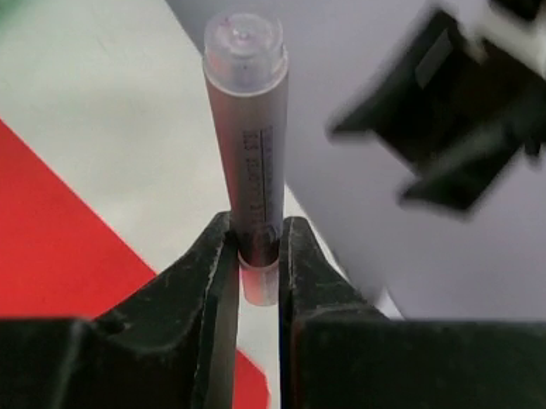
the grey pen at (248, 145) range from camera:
8.8 centimeters
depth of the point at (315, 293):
9.1 centimeters
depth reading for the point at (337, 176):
76.2 centimeters
